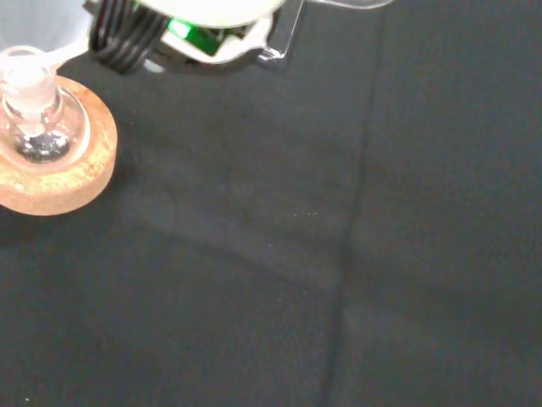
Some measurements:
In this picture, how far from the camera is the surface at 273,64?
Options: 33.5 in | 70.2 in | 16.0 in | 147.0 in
16.0 in
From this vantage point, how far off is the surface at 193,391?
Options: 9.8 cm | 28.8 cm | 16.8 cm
28.8 cm
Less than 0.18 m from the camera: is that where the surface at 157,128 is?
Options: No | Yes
No
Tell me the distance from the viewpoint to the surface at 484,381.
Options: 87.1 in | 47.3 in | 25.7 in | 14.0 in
14.0 in
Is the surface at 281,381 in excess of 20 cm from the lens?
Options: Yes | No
Yes
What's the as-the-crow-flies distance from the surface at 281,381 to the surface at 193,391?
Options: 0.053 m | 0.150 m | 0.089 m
0.053 m
